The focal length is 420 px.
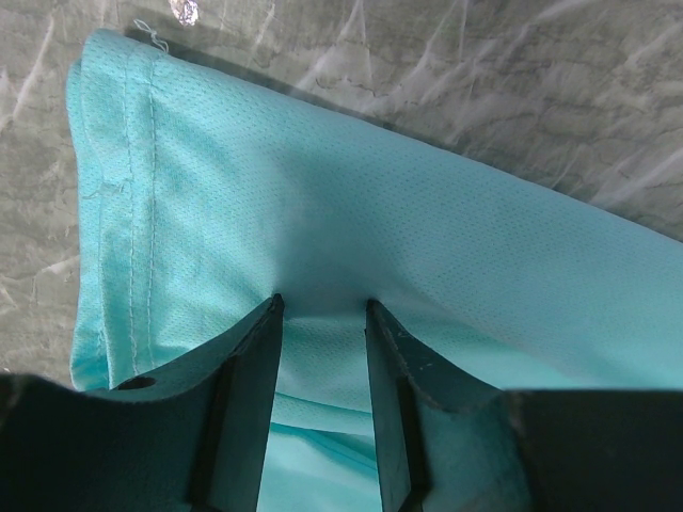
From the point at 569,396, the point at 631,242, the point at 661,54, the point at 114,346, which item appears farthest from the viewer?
the point at 114,346

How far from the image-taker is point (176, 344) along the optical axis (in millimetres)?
157

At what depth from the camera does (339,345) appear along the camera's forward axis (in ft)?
0.50

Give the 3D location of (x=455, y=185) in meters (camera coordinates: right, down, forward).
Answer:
(0.033, -0.021, 0.119)

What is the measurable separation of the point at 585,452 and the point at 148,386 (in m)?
0.07

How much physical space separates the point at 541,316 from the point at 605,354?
3.4 cm

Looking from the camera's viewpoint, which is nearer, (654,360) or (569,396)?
(569,396)

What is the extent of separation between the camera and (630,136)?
0.11m

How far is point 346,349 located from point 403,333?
0.05 meters

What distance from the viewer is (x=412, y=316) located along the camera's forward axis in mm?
146

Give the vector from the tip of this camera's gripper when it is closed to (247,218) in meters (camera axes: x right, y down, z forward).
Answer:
(-0.022, -0.030, -0.022)

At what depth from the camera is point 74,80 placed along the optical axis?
0.348 feet

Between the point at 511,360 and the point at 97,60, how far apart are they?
160mm

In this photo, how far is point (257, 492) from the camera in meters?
0.11

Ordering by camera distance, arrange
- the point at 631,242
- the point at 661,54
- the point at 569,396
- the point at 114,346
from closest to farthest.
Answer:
the point at 569,396
the point at 661,54
the point at 631,242
the point at 114,346

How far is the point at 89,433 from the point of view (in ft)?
0.14

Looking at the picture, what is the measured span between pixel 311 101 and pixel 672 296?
132 millimetres

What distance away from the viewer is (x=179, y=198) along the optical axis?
0.13 m

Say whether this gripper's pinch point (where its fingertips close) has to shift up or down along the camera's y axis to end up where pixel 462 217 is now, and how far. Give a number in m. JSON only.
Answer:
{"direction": "up", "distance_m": 0.030}

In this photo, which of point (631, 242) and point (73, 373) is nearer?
point (631, 242)

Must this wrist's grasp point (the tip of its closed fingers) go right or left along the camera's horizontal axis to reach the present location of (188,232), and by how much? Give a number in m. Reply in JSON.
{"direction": "left", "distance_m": 0.042}

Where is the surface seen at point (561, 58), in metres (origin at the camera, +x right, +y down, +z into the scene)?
(0.054, -0.049, 0.101)

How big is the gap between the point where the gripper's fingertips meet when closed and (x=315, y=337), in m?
0.01

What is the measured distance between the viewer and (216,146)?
0.376 ft

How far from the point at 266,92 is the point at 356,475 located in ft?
0.57

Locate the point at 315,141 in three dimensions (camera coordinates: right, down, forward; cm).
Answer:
(-0.7, -3.2, 11.3)
